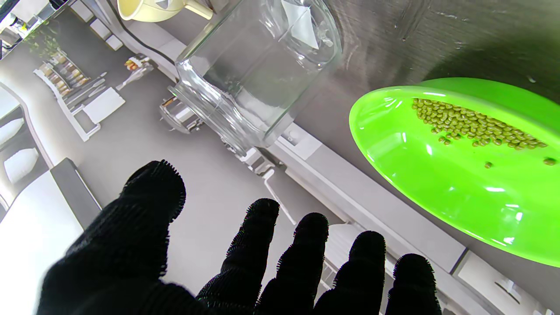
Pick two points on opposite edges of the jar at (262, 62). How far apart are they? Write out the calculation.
Actual span ≈ 9.3 cm
Endpoints: (216, 20), (300, 97)
Span in pixels = √((300 - 216)² + (97 - 20)²) = 114 px
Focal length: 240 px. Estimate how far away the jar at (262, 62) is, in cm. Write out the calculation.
Depth = focal length × actual span / span in pixels = 240 × 9.3 / 114 = 19.6 cm
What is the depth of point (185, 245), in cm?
46.5
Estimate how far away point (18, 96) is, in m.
0.719
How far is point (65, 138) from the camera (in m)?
0.611
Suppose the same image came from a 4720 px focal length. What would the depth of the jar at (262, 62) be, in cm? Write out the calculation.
Depth = focal length × actual span / span in pixels = 4720 × 9.3 / 114 = 385.1 cm
